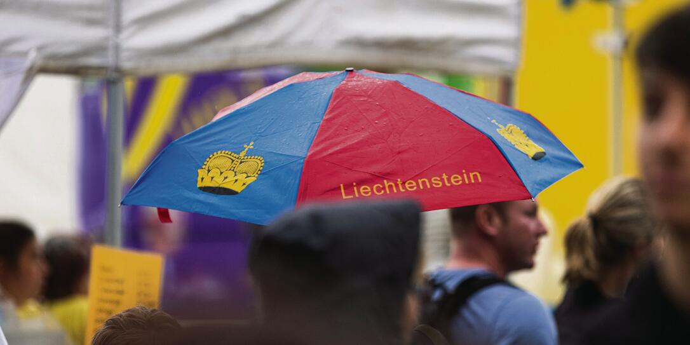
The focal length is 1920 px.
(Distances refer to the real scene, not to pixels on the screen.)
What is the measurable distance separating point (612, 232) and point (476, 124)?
92.5 inches

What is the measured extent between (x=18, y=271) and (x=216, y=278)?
431cm

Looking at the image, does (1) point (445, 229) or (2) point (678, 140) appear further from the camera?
(1) point (445, 229)

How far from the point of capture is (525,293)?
21.6ft

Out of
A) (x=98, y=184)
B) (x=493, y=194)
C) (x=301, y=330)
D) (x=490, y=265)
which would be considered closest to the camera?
(x=301, y=330)

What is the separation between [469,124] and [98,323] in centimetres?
201

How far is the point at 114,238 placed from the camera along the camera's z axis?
8398 millimetres

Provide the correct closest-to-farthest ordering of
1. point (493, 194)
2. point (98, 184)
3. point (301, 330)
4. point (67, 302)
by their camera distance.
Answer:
point (301, 330) → point (493, 194) → point (67, 302) → point (98, 184)

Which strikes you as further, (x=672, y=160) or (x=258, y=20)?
(x=258, y=20)

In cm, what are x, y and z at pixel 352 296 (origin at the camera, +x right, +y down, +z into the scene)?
(1, 20, 306)

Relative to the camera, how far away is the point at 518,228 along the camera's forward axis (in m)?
7.49

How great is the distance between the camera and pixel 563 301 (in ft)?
27.3

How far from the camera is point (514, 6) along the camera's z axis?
930 centimetres

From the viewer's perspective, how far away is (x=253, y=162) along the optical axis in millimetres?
5789

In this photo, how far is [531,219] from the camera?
297 inches

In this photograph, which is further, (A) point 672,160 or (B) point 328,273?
(B) point 328,273

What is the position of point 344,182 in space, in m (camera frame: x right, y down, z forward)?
(0.00, 0.03, 5.61)

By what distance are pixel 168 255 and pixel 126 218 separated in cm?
51

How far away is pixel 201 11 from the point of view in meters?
8.36

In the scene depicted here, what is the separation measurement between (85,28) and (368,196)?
2.89 m

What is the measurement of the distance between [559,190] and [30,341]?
30.3 feet

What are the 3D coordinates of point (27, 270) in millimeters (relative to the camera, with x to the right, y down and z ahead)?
(-1784, 553, 10797)

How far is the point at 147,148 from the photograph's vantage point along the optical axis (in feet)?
54.5
